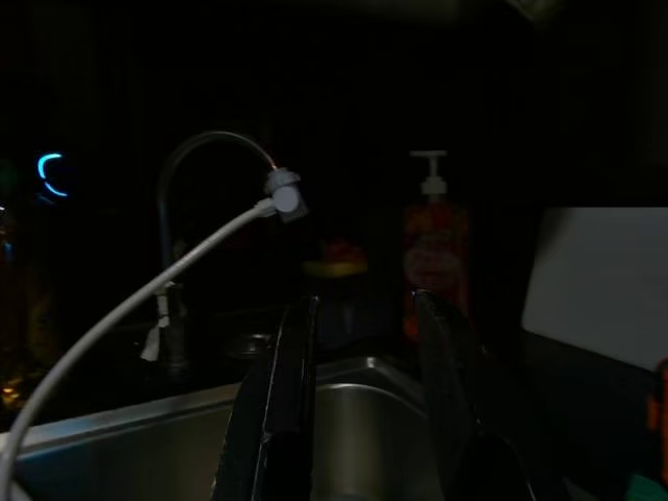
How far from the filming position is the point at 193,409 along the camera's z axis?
0.508m

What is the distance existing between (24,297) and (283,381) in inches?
20.20

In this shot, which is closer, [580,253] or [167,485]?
[167,485]

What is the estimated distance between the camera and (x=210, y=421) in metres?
0.506

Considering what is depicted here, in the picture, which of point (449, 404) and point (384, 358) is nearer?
point (449, 404)

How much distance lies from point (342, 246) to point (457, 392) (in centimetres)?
54.3

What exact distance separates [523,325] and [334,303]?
1.009ft

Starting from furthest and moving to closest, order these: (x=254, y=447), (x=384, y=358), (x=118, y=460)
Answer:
1. (x=384, y=358)
2. (x=118, y=460)
3. (x=254, y=447)

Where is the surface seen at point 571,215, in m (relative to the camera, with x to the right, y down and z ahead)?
(0.364, -0.033, 0.627)

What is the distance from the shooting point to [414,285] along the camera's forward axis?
0.602m

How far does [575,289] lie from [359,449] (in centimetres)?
38.2

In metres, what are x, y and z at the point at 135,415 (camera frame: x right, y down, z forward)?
(-0.233, 0.212, 0.487)

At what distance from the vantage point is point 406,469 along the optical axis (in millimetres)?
491

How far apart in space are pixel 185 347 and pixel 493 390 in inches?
20.73

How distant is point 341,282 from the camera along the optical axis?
615 millimetres

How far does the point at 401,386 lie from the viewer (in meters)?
0.540

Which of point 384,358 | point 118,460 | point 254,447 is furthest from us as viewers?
point 384,358

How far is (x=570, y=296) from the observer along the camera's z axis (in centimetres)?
60.3

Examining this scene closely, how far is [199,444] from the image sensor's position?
502 millimetres

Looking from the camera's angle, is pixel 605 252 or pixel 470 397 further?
pixel 605 252

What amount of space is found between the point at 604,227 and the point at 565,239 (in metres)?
0.057

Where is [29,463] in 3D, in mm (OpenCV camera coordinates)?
(-318, 240, 433)

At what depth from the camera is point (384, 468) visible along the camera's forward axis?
1.704ft
